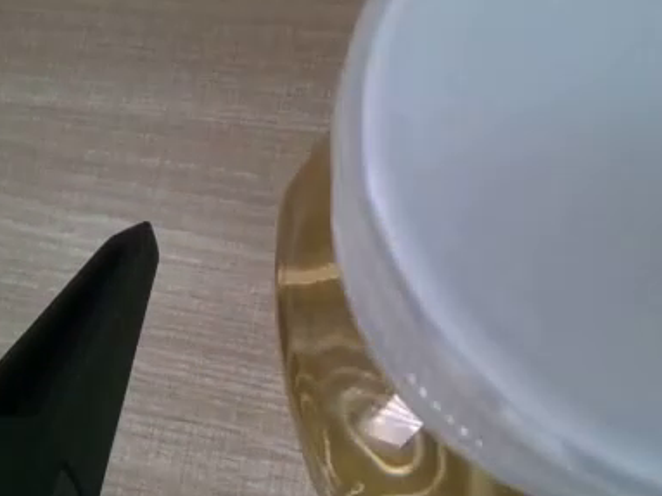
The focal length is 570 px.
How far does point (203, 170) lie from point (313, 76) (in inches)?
2.41

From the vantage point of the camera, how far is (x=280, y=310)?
0.202 meters

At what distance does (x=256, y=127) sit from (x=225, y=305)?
0.075 m

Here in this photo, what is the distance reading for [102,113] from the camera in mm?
240

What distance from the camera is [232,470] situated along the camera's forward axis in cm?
18.9

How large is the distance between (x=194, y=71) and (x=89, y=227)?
0.262ft

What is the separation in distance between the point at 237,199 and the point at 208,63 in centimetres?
6.7

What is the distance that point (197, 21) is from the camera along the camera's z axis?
254 millimetres

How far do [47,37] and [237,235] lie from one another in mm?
134

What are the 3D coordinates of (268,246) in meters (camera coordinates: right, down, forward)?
(-0.023, -0.001, 0.215)

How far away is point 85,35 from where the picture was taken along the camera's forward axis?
25.5cm

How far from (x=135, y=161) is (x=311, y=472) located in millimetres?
139

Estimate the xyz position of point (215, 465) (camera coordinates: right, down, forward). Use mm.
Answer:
(-39, 74, 189)

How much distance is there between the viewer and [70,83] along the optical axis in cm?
24.6

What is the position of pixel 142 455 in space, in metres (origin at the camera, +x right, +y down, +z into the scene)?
(-0.064, 0.071, 0.192)

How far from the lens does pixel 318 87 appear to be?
0.238 metres

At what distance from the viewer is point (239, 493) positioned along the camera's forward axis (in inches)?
7.34

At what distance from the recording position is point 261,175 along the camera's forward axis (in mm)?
225
